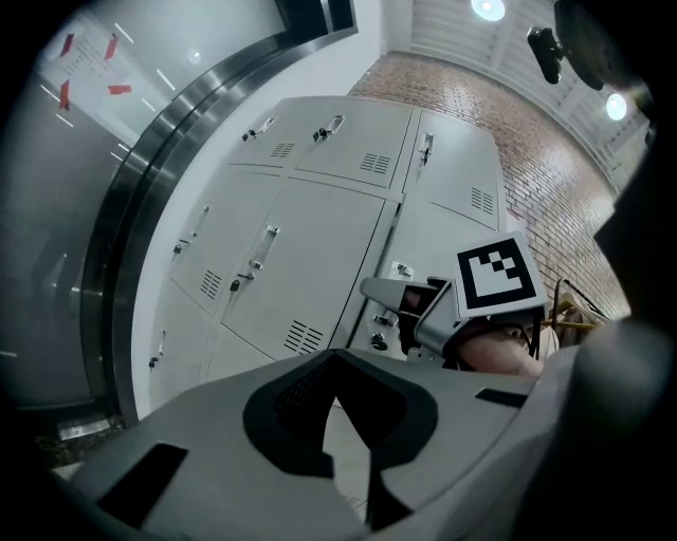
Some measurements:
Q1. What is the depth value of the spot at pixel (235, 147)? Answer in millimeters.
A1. 466mm.

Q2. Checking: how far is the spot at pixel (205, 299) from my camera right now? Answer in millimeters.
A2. 350mm.

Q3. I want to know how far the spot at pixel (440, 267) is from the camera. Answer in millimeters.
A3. 290mm.

